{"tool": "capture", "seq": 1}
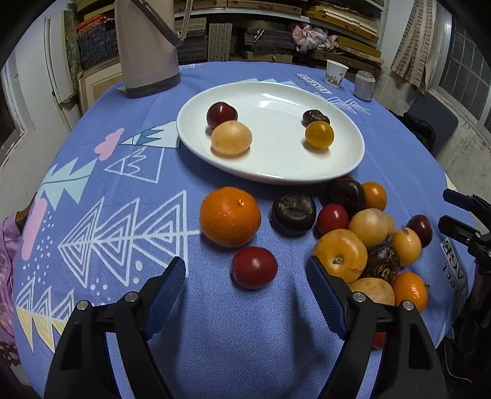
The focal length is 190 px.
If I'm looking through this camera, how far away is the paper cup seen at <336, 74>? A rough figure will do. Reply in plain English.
About 42 centimetres.
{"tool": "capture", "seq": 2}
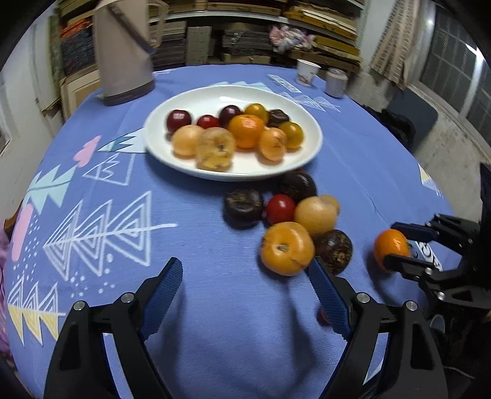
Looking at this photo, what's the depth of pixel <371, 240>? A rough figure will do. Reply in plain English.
Estimated at 19 centimetres.
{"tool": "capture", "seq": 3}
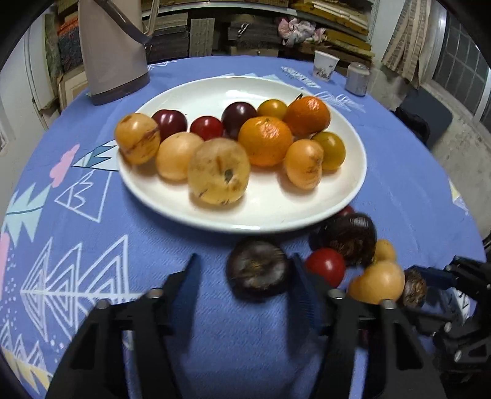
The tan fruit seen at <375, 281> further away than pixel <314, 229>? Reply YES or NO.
NO
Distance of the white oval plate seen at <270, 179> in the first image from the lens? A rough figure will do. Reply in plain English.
16 centimetres or so.
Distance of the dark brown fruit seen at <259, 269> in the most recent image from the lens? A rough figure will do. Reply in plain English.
Its depth is about 11 centimetres.
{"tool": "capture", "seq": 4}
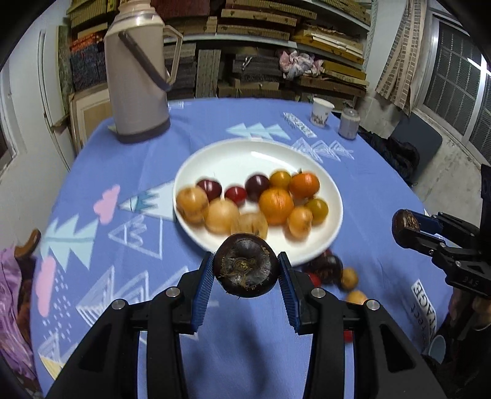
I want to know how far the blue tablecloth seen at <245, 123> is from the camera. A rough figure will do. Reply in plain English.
The depth is 49 centimetres.
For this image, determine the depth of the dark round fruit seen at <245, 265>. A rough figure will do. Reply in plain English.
11 centimetres from the camera.
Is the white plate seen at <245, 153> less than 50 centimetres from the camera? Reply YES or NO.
YES
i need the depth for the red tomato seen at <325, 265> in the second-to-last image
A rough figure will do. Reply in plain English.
The camera is 10 centimetres from the red tomato seen at <325, 265> in the second-to-last image.
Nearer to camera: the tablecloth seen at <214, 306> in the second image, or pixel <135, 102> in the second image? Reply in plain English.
The tablecloth seen at <214, 306> in the second image, I think.
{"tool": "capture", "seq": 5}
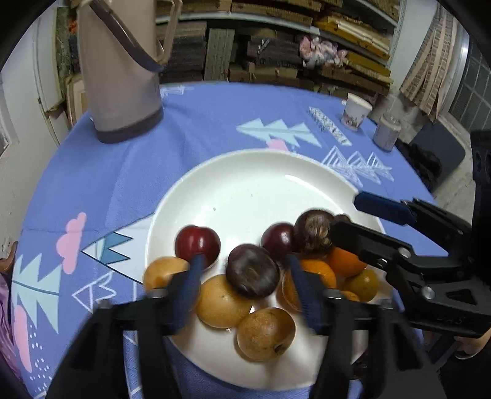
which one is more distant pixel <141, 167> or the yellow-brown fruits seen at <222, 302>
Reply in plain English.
Pixel <141, 167> lies farther out.
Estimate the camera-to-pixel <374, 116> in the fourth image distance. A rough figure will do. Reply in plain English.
Roughly 130 centimetres from the viewpoint.
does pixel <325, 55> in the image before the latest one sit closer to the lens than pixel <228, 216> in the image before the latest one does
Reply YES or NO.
NO
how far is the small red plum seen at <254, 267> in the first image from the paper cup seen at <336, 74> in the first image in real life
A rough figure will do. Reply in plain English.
roughly 61 centimetres
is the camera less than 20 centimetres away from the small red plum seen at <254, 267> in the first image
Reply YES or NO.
YES
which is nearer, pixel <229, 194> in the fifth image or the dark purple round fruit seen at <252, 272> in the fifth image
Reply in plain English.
The closer one is the dark purple round fruit seen at <252, 272> in the fifth image.
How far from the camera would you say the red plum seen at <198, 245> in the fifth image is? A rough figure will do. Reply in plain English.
I'd say 14 centimetres.
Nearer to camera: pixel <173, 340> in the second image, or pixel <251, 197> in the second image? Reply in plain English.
Pixel <173, 340> in the second image sits closer.
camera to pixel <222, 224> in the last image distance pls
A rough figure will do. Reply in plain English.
It's roughly 20 centimetres from the lens.
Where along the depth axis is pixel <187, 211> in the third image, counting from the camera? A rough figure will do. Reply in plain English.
Somewhere near 13 centimetres.
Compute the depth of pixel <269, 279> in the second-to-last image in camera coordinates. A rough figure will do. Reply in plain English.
Looks like 10 centimetres.
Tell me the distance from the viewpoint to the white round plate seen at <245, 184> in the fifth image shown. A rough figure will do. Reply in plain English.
Depth: 23 centimetres.
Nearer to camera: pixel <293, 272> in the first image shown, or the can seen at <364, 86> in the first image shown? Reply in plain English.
It looks like pixel <293, 272> in the first image shown is nearer.
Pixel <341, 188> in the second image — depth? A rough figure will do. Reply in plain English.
I'd say 23 centimetres.
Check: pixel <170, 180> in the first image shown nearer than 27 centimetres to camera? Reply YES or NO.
YES
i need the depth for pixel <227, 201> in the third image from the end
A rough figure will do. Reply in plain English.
13 centimetres from the camera.
